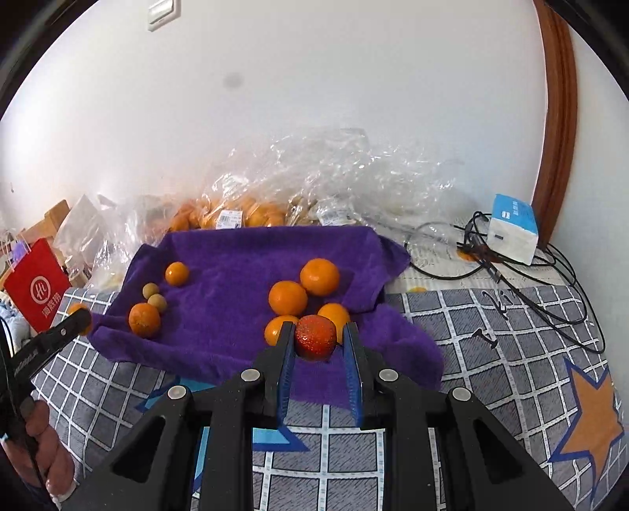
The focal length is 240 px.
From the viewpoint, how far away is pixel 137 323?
0.21 m

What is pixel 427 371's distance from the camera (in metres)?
0.17

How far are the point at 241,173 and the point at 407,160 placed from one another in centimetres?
28.1

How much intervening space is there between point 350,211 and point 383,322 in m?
0.19

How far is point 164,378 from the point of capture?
0.19 m

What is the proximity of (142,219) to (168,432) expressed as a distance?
44.3 cm

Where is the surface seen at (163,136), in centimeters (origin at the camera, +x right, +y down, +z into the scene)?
(-34.3, -28.9, 39.4)

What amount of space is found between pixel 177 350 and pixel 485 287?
34.9 centimetres

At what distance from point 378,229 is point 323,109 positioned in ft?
0.76

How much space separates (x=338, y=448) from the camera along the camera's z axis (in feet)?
0.48

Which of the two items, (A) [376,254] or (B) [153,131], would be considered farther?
(B) [153,131]

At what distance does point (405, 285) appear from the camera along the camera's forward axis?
11.07 inches

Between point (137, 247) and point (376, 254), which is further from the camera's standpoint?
point (137, 247)

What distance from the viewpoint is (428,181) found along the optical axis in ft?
1.10

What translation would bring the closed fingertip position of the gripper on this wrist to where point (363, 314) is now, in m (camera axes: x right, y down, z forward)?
(0.043, 0.010, 0.105)

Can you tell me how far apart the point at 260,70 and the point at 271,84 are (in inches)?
1.47

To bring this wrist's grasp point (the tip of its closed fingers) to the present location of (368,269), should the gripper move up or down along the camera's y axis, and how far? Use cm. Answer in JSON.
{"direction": "up", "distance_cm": 3.5}

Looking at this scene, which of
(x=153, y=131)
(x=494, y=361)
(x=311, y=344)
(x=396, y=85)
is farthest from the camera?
(x=153, y=131)

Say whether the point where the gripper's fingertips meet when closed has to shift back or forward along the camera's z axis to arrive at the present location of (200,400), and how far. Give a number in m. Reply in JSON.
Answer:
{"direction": "back", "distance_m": 0.063}

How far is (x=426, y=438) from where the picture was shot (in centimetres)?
4.8

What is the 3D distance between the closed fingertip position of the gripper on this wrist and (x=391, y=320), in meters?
0.09

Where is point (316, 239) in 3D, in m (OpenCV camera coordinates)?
(-0.004, -0.037, 0.321)

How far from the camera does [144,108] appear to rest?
347 millimetres

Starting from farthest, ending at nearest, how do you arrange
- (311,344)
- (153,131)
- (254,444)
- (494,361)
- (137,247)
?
(153,131) > (137,247) > (494,361) > (254,444) > (311,344)

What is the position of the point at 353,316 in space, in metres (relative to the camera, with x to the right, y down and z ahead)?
(0.034, 0.049, 0.237)

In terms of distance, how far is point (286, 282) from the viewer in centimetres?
24.5

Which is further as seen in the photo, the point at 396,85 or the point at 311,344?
the point at 396,85
